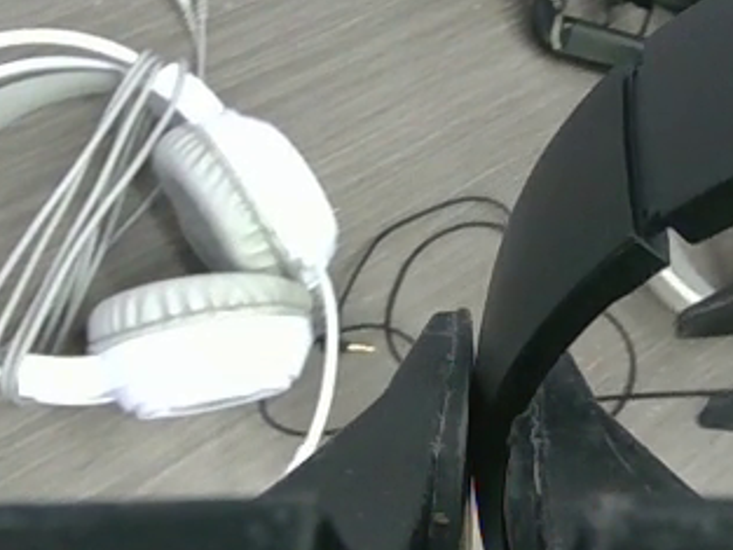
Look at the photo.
The z-distance from the camera to the point at (31, 263) is 48 centimetres.
Seen from the camera, the point at (567, 85) lies at a depth of 63 centimetres.
Of the point at (50, 291) and the point at (546, 115), the one with the larger depth is the point at (546, 115).
